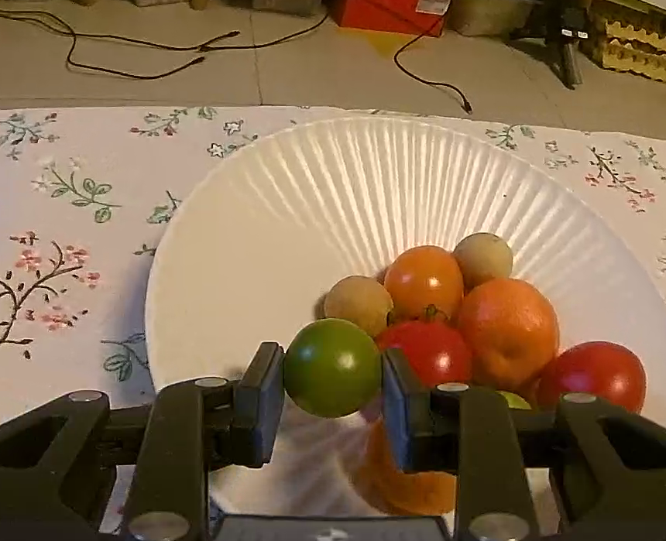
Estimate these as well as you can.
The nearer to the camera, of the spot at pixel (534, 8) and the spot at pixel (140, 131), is the spot at pixel (140, 131).
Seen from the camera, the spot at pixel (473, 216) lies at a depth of 254 millimeters.
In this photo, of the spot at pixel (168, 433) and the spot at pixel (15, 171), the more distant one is the spot at pixel (15, 171).
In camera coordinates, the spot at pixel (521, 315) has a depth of 198 millimeters.
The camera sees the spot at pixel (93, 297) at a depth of 211 millimeters.
